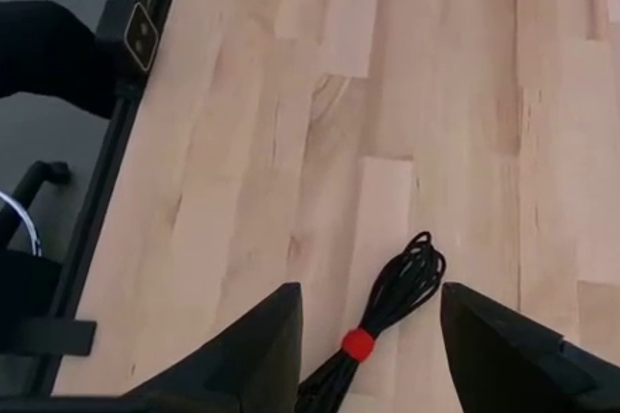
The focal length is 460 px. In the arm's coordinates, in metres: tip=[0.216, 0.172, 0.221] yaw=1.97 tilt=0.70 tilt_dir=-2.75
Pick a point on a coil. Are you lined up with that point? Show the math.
Coil: at (372, 323)
Spot straight below the gripper: (345, 355)
Error right in the image ≈ 0.019 m
Error up in the image ≈ 0.022 m
Image right, in the arm's axes = (cos(yaw), sin(yaw)) = (cos(1.97), sin(1.97)) = (-0.389, 0.921)
Image up, in the arm's axes = (-sin(yaw), cos(yaw)) = (-0.921, -0.389)
Move = error right * image right + error up * image up = 0.019 * (-0.389, 0.921) + 0.022 * (-0.921, -0.389) = (-0.028, 0.009) m
New position = tip + move = (0.216, 0.172) + (-0.028, 0.009) = (0.188, 0.181) m
Length of the move = sqrt((-0.028)^2 + 0.009^2) = 0.029 m
Lined up (within 0.02 m)? 0.029 >= 0.02, so no
